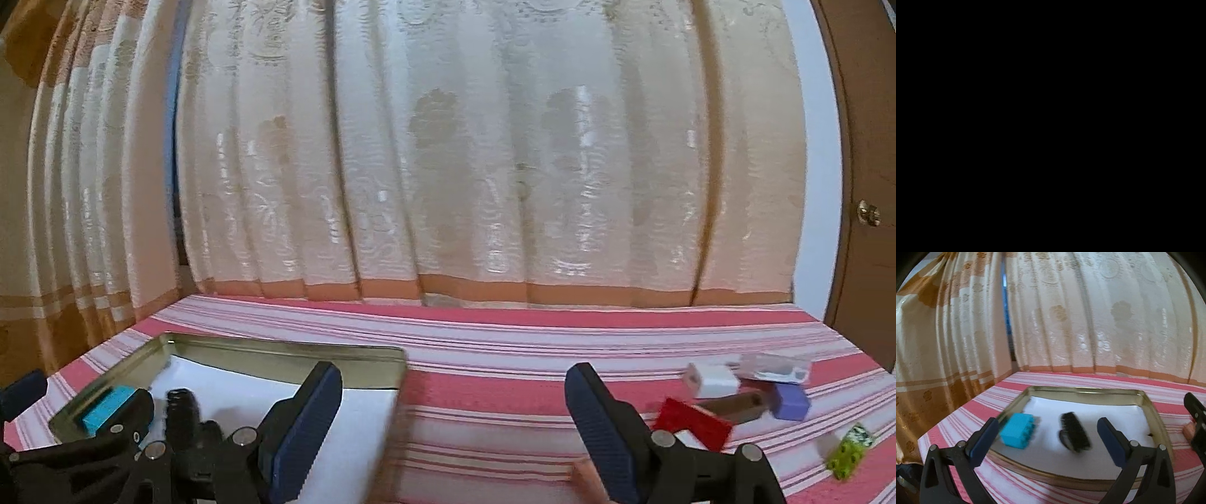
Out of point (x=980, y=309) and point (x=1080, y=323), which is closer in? point (x=1080, y=323)
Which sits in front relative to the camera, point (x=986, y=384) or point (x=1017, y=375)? point (x=1017, y=375)
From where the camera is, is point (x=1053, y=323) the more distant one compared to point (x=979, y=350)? No.
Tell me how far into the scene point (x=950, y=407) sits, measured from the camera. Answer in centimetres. 74.6
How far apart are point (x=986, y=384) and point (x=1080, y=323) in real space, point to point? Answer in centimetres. 61.5
